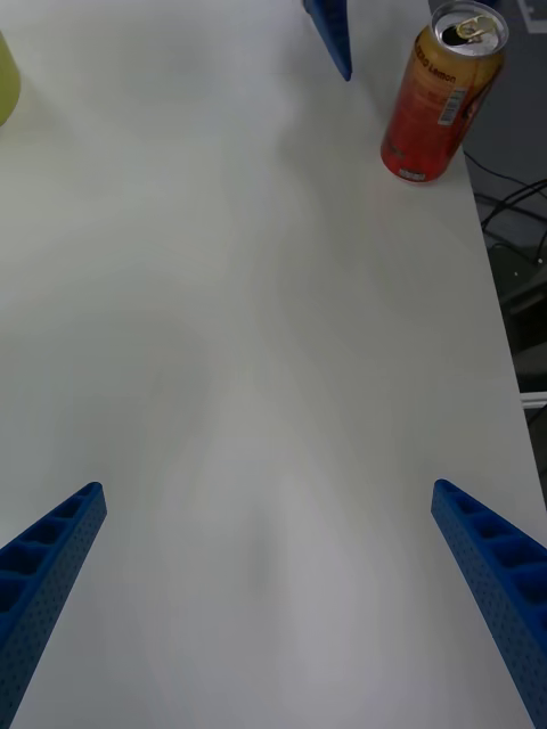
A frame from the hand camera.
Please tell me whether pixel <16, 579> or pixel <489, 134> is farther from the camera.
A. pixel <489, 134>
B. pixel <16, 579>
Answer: A. pixel <489, 134>
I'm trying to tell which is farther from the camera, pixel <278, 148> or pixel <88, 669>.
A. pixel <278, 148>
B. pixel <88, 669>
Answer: A. pixel <278, 148>
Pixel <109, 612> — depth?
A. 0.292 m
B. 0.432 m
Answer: A. 0.292 m
